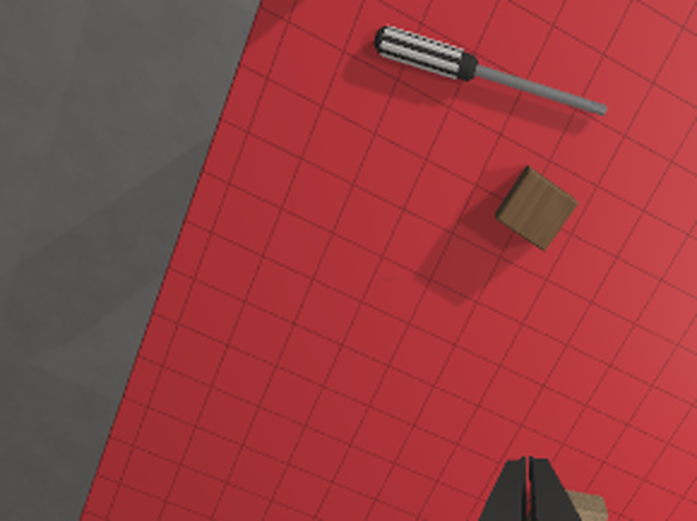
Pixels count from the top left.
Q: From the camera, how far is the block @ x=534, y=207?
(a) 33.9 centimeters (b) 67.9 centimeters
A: (a) 33.9 centimeters
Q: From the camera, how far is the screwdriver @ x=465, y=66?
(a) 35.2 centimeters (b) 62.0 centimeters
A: (a) 35.2 centimeters
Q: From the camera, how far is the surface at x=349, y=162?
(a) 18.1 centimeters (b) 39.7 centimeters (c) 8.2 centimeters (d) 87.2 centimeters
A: (b) 39.7 centimeters
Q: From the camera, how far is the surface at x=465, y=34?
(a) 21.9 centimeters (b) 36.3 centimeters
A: (b) 36.3 centimeters
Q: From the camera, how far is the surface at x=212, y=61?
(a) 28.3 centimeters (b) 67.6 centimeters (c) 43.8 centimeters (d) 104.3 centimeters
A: (d) 104.3 centimeters
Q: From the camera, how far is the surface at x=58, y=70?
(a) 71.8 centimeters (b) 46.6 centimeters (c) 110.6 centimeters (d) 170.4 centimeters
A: (c) 110.6 centimeters
